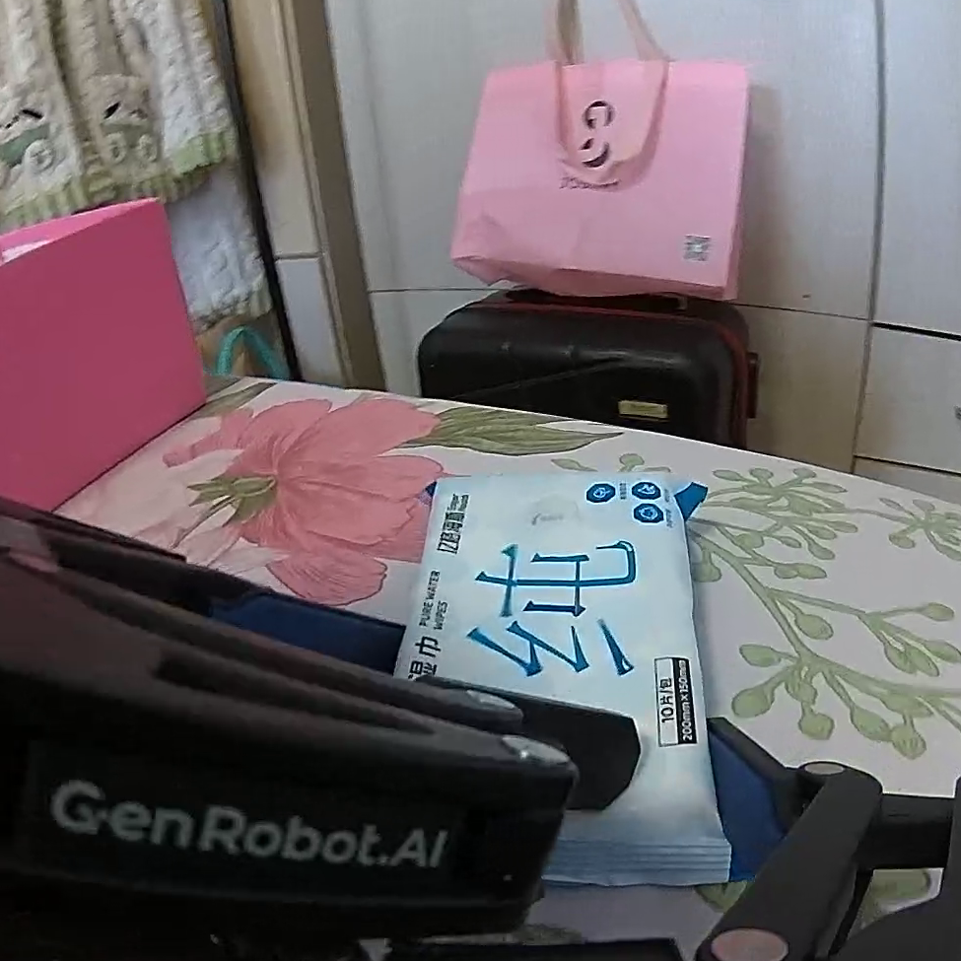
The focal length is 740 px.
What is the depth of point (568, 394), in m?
0.74
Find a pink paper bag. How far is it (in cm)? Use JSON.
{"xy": [603, 177], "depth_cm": 68.2}
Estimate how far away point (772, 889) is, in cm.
6.6
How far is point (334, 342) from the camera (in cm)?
123.0
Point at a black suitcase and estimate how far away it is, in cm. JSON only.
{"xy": [668, 364], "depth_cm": 68.7}
